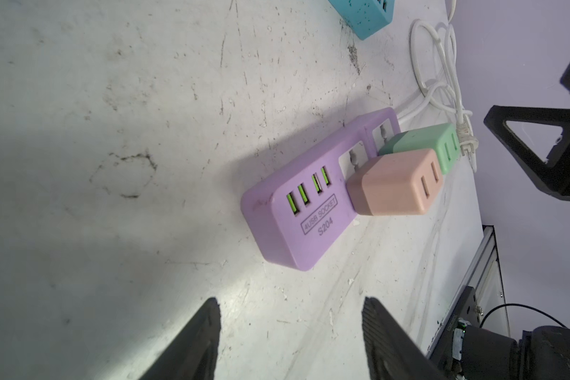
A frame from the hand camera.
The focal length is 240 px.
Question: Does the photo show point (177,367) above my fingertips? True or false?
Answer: false

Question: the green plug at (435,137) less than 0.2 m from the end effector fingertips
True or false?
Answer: true

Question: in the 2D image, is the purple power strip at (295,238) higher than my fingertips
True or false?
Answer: true

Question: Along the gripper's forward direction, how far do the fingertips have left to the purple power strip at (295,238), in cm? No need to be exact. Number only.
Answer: 4

